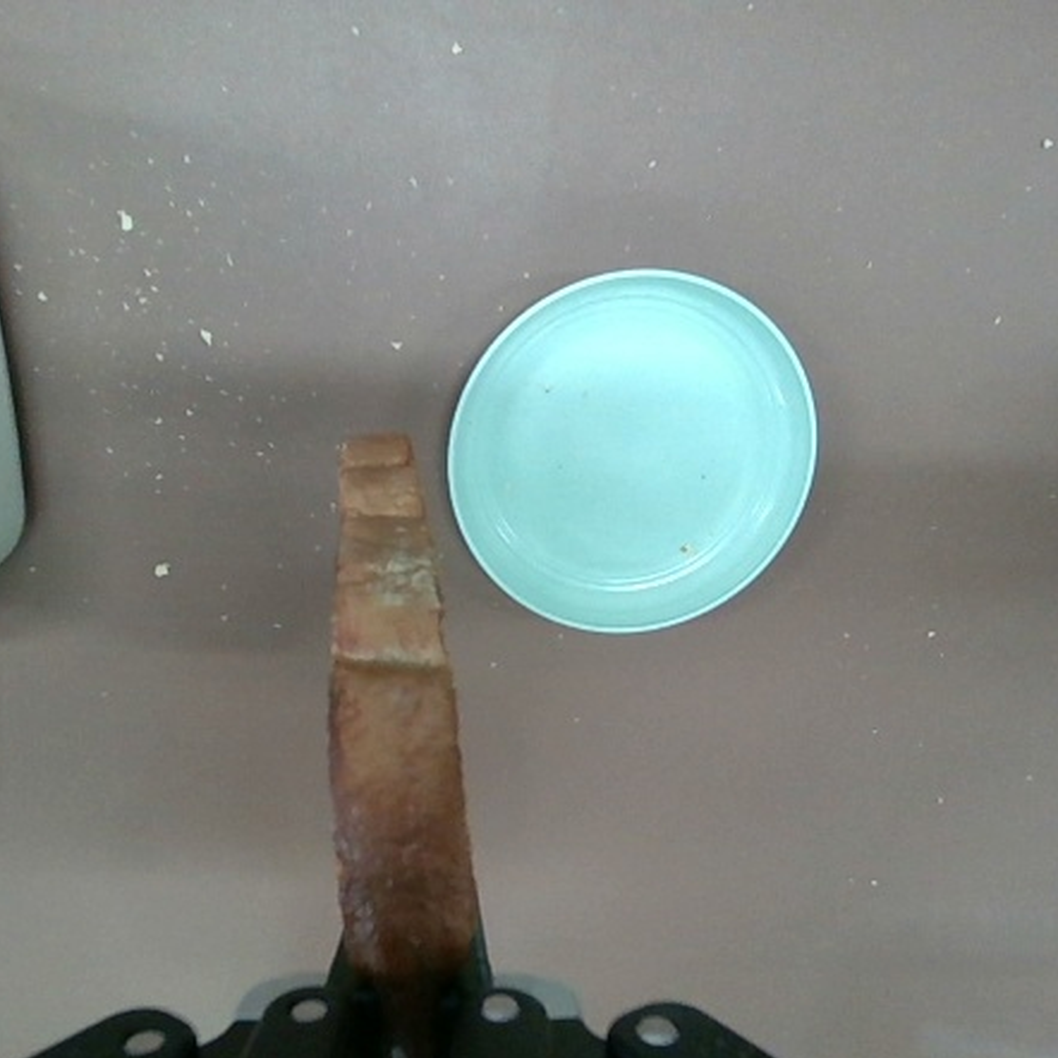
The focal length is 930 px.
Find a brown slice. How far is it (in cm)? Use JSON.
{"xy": [398, 783], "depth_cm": 11.3}
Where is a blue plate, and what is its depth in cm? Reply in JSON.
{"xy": [630, 444], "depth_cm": 50.9}
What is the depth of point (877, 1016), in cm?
69.3
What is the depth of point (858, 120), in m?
0.458
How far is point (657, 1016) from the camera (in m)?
0.111
